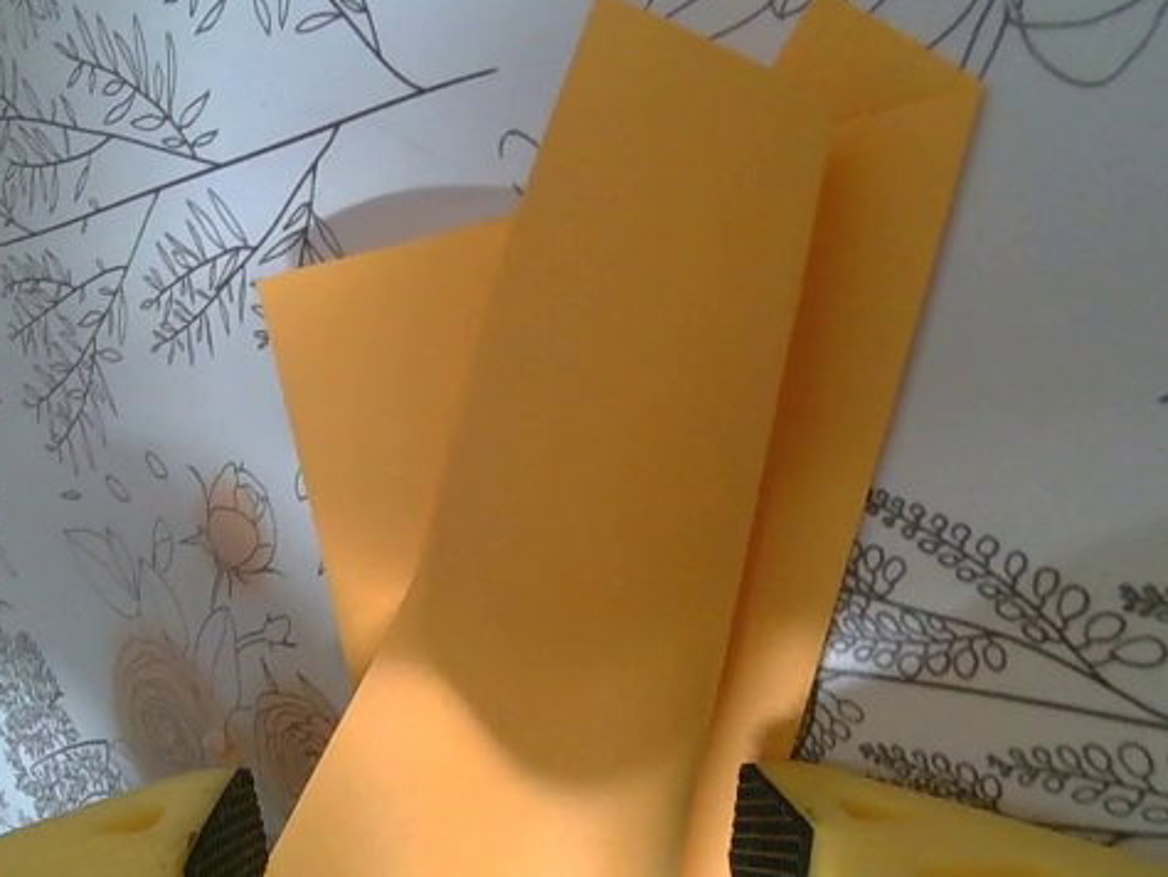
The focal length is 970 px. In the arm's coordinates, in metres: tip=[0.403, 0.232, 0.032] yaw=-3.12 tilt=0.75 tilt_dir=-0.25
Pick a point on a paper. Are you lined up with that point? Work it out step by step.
Paper: pixel (654, 469)
Spot straight below the gripper: (524, 791)
Offset right in the picture ≈ 0.012 m
Offset up in the picture ≈ 0.035 m
Picture right, in the arm's axes = (cos(yaw), sin(yaw)) = (cos(-3.12), sin(-3.12)) = (-1.000, -0.022)
Picture up, in the arm's axes = (-sin(yaw), cos(yaw)) = (0.022, -1.000)
Move = offset right × picture right + offset up × picture up = 0.012 × (-1.000, -0.022) + 0.035 × (0.022, -1.000) = (-0.011, -0.035) m
Goal = tip + move = (0.403, 0.232) + (-0.011, -0.035) = (0.392, 0.197) m
Distance to move = √((-0.011)² + (-0.035)²) = 0.037 m
Lined up (within 0.02 m)? 0.037 ≥ 0.02, so no
